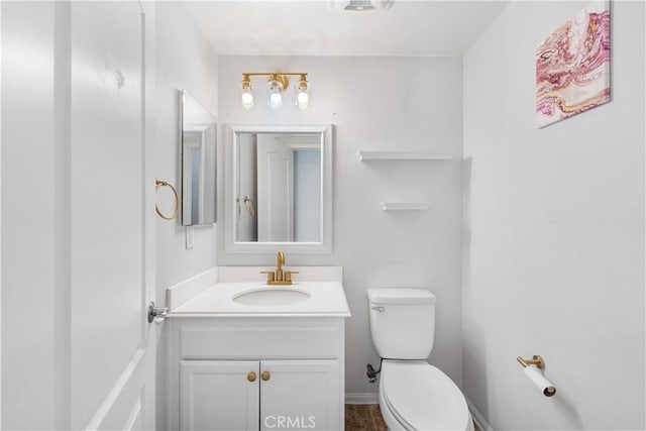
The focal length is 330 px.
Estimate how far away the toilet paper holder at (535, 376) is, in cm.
128.5
